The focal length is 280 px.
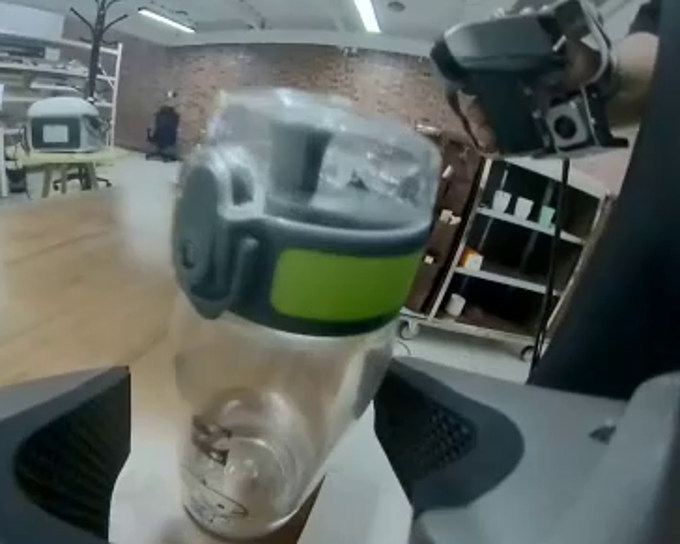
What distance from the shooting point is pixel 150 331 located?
0.707ft

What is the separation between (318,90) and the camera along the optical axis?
12.888 feet

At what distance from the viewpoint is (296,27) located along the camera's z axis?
3.532 meters

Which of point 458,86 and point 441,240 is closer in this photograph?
point 458,86

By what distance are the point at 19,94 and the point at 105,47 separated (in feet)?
5.374

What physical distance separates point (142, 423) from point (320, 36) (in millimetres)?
5105

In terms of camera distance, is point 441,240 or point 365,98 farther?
point 365,98

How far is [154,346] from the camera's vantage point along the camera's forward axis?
0.670 feet

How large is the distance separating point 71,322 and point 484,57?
36.6cm

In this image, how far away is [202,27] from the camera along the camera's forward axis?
333.8 cm

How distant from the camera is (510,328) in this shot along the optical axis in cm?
173.6

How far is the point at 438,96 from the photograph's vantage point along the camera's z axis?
3923 mm

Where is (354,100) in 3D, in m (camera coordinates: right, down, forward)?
(0.338, -2.624, 3.983)

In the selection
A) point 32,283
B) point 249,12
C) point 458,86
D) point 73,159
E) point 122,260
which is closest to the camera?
point 458,86

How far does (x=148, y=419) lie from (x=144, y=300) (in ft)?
0.461

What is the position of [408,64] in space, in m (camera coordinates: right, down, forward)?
(1.221, -3.071, 3.757)

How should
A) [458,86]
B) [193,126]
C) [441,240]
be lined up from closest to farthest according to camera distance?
[458,86] → [441,240] → [193,126]

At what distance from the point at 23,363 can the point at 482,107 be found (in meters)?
0.374

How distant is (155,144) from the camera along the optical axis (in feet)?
12.732

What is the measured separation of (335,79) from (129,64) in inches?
158.29

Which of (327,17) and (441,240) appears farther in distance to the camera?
(327,17)

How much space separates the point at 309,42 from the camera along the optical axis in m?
3.618

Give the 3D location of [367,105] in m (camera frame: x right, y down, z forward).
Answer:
(0.531, -2.519, 4.006)
